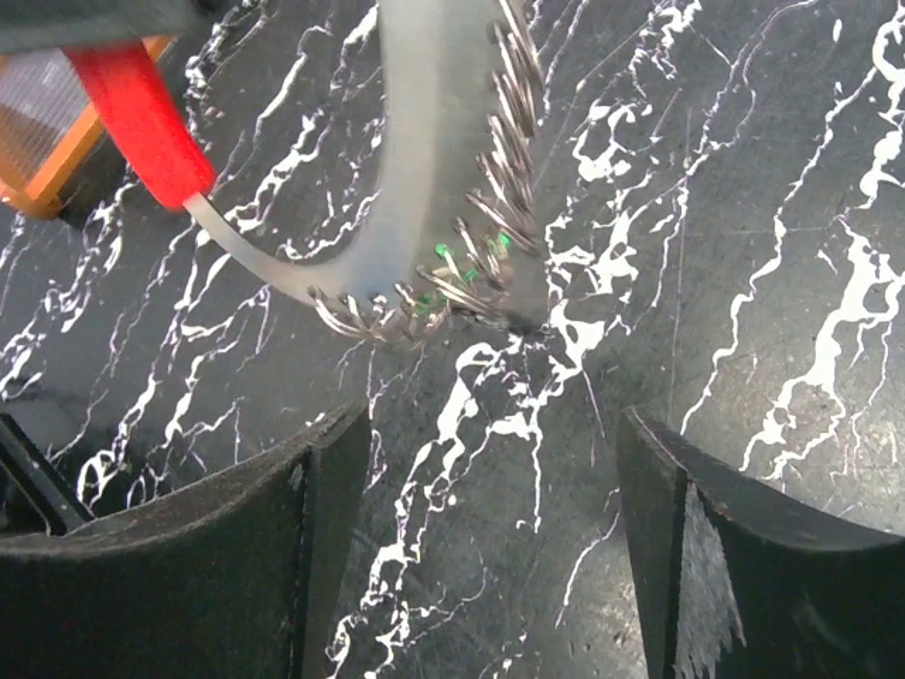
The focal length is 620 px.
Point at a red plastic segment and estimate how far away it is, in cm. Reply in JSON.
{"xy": [118, 71], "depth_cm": 12.2}
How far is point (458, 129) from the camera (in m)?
0.118
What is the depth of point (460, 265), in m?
0.140
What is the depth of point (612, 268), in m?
0.278
